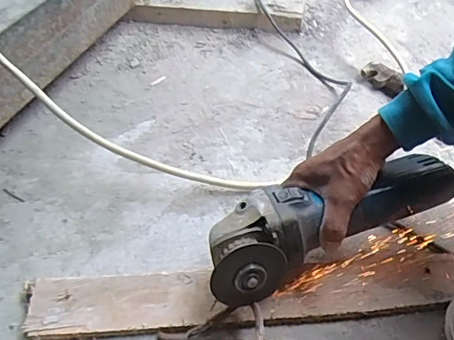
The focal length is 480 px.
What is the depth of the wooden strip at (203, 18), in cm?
86.8
